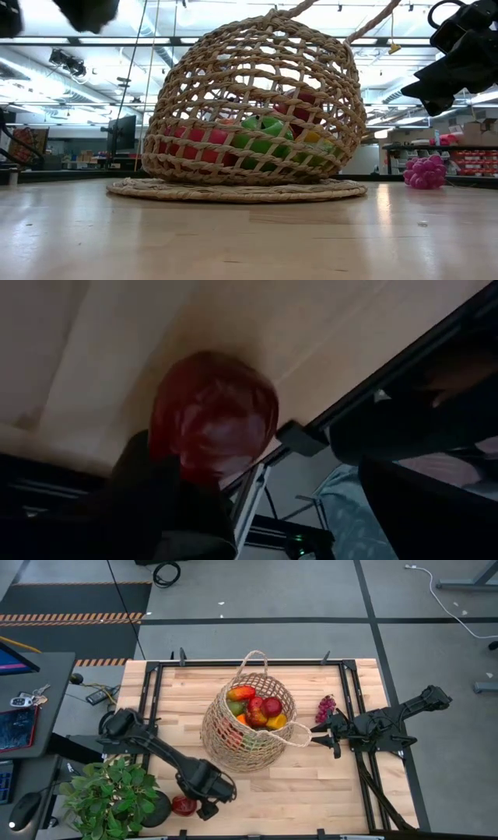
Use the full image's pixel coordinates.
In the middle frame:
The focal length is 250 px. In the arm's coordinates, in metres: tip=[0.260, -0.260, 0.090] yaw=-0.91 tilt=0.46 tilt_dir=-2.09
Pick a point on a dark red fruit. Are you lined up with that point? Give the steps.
Dark red fruit: pixel (214, 413)
Where the gripper would land: (256, 408)
Gap right in the image ≈ -0.023 m
Gap up in the image ≈ 0.004 m
Image right, in the arm's axes = (cos(yaw), sin(yaw)) = (cos(-0.91), sin(-0.91)) = (0.614, -0.790)
Image up, in the arm's axes = (-sin(yaw), cos(yaw)) = (0.790, 0.614)
Move = gap right × image right + gap up × image up = -0.023 × (0.614, -0.790) + 0.004 × (0.790, 0.614) = (-0.011, 0.021) m
Goal = tip + move = (0.260, -0.260) + (-0.011, 0.021) = (0.249, -0.239) m
Distance to move = √((-0.011)² + 0.021²) = 0.024 m
Lined up (within 0.02 m)? 0.024 ≥ 0.02, so no
